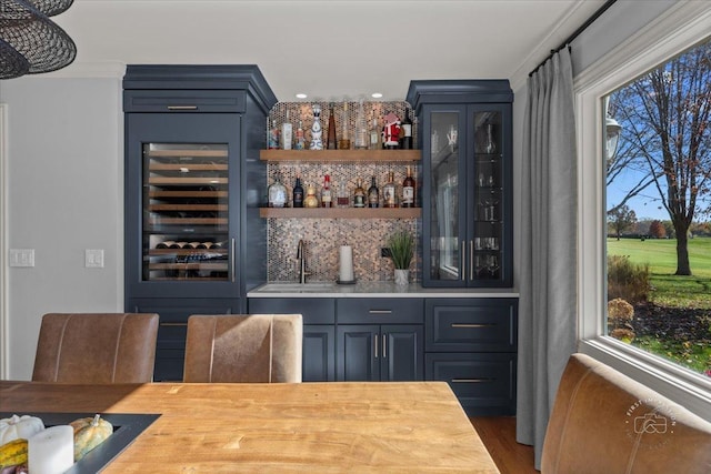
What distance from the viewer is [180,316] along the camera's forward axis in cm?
297

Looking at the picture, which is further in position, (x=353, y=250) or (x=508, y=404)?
(x=353, y=250)

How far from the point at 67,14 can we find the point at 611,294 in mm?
3202

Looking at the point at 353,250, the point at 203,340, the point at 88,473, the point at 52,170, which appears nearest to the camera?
the point at 88,473

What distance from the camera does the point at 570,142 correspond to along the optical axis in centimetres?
232

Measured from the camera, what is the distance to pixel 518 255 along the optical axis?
3174 mm

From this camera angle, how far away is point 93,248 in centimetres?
296

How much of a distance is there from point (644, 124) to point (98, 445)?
94.2 inches

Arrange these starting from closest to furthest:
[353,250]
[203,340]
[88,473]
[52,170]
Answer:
[88,473]
[203,340]
[52,170]
[353,250]

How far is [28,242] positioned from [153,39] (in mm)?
1628

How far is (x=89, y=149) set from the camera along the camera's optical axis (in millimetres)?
2957

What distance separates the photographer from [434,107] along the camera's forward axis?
3.25 m

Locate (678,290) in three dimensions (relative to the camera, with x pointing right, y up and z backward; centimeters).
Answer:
(135, -22, -182)

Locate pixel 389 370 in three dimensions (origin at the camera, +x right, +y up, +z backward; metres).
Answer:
(0.23, -0.92, -3.01)

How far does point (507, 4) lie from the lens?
2.15 metres

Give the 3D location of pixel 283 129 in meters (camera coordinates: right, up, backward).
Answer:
(-0.58, 0.87, -3.54)

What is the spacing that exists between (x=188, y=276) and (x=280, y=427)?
2103mm

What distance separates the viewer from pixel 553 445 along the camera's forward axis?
1008 mm

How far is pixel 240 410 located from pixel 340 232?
8.07ft

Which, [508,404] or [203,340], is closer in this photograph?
[203,340]

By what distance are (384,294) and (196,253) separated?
134cm

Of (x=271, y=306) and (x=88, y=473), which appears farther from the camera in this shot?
(x=271, y=306)

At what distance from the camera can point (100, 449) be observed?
1.05 m
